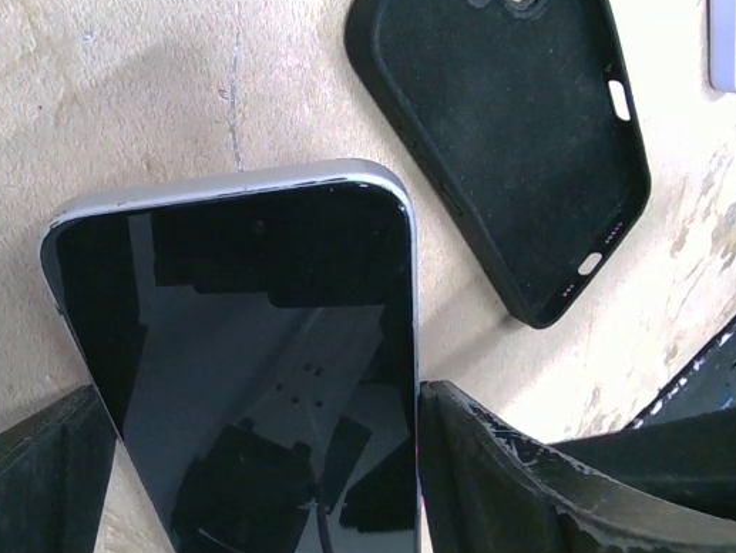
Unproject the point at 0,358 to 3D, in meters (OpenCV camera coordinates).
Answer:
(-0.080, 0.018, 0.124)

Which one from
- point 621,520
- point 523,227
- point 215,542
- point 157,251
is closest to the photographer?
point 621,520

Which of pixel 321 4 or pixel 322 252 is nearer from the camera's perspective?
pixel 322 252

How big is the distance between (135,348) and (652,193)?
9.30 inches

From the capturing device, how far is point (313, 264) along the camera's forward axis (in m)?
0.12

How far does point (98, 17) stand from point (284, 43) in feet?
0.14

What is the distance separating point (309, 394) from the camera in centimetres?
13.5

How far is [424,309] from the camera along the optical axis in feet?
0.69

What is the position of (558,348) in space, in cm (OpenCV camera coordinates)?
(8.2, 3.2, 27.7)

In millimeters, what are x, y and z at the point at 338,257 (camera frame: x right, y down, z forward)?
(-6, -4, 116)

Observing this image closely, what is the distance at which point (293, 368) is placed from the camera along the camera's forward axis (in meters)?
0.13

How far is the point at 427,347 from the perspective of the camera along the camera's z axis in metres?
0.22

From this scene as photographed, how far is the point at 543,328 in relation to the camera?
0.24 m

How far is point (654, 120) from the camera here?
10.16 inches

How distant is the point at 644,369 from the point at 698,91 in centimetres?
14.8

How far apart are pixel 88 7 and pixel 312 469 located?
11.3 cm

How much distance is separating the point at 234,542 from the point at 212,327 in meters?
0.08

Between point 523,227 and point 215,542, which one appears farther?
point 523,227

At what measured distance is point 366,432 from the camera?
0.14m

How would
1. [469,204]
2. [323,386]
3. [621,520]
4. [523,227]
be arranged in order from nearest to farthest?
1. [621,520]
2. [323,386]
3. [469,204]
4. [523,227]

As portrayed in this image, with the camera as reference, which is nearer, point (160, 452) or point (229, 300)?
point (229, 300)

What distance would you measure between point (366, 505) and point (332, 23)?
12.1 cm

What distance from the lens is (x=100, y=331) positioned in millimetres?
120
